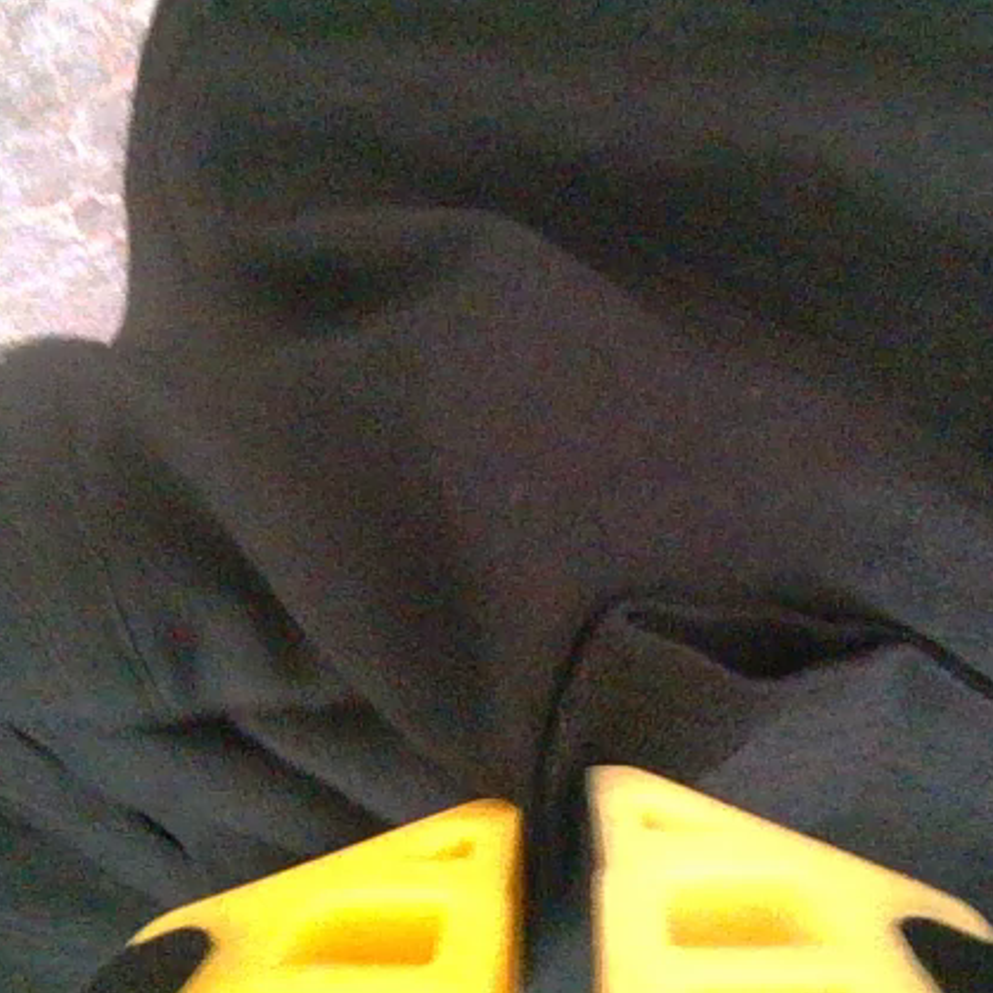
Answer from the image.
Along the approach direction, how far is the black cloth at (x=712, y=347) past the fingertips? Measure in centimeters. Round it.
6
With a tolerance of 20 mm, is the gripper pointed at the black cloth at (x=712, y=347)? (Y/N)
N
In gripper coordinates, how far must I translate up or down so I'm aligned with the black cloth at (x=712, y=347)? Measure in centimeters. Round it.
up: 3
